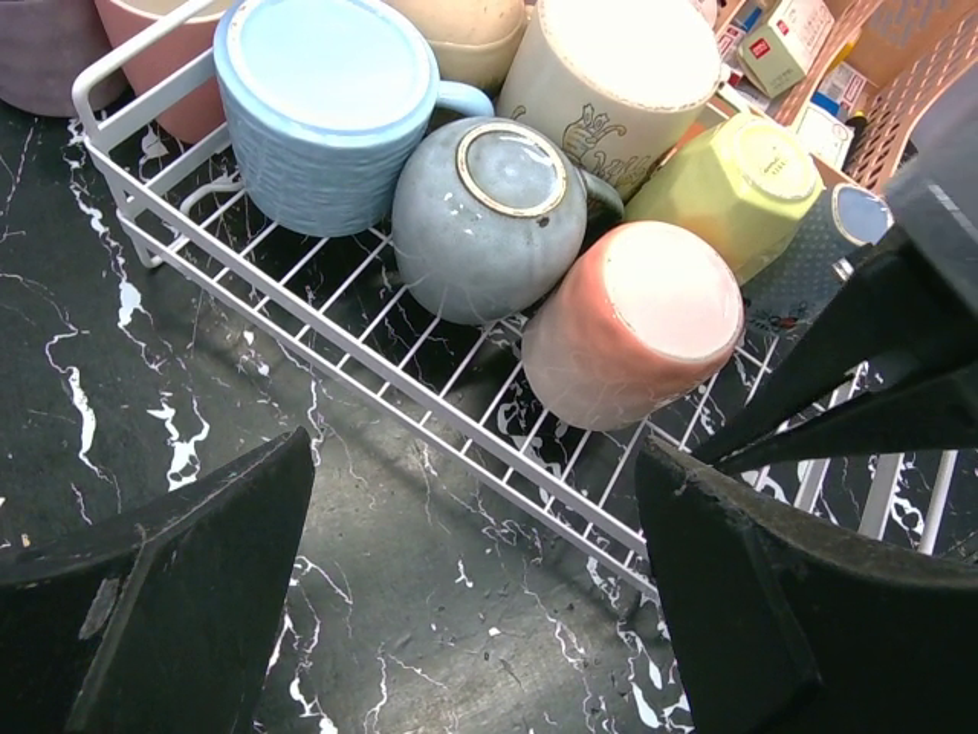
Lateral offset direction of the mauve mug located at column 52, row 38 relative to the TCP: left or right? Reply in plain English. Left for the mauve mug located at column 52, row 38.
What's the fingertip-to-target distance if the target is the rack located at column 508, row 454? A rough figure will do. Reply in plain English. About 4 in from the rack located at column 508, row 454.
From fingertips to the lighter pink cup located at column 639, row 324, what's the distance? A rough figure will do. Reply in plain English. Approximately 5 in.
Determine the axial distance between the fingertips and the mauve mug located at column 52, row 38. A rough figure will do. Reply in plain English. Estimated 10 in.
